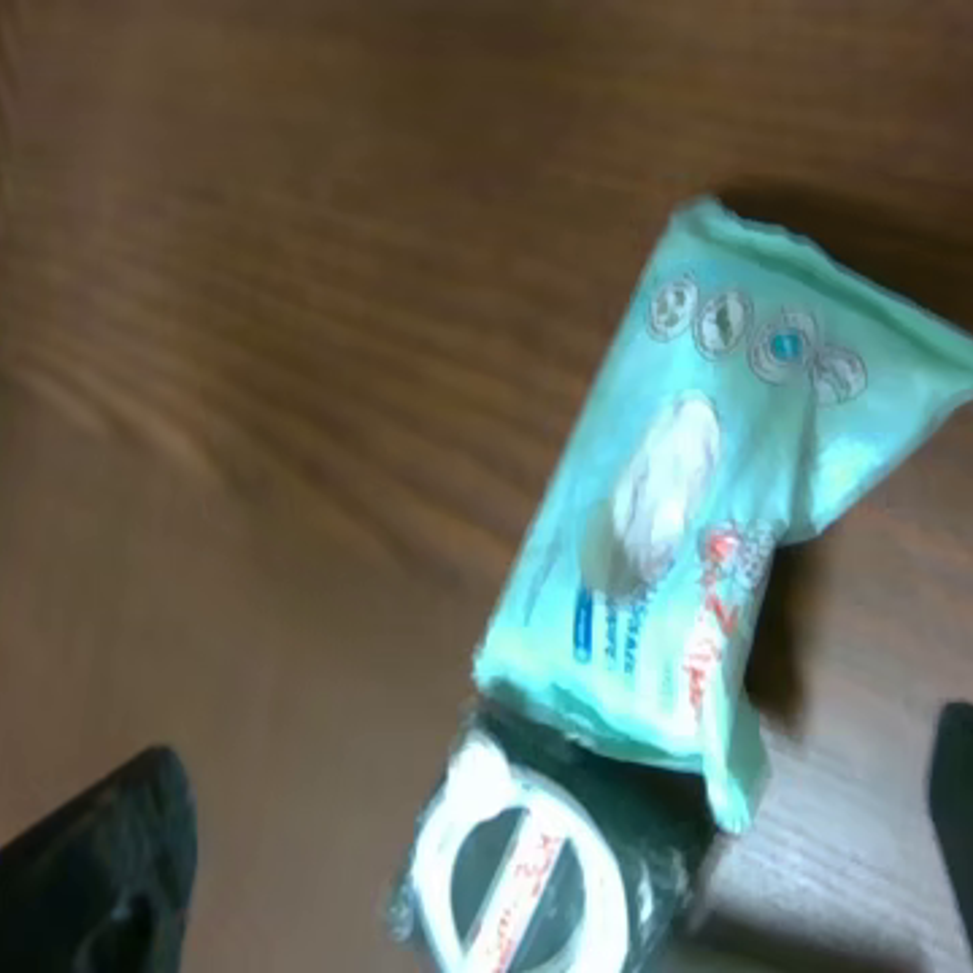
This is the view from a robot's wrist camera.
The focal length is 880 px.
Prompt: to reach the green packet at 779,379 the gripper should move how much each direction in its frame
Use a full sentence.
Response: For the tool tip to get to the green packet at 779,379, move it 1.8 inches to the right, 0.8 inches up and 3.3 inches forward.

